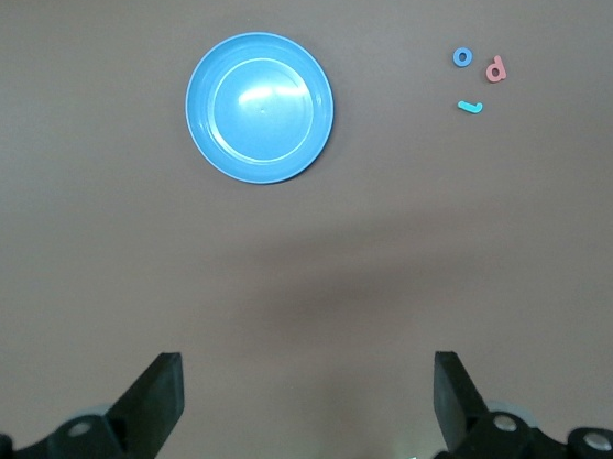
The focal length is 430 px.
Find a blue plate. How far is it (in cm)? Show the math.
Pixel: (259, 90)
Opposite edges: (259, 32), (259, 183)
Apparent span = 183 − 32 = 151 px
Physical span ≈ 20.0 cm
Depth = focal length × physical span / apparent span = 430 × 20.0 / 151 = 57.0 cm
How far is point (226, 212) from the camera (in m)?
0.61
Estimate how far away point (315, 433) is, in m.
0.67
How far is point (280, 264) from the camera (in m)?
0.62
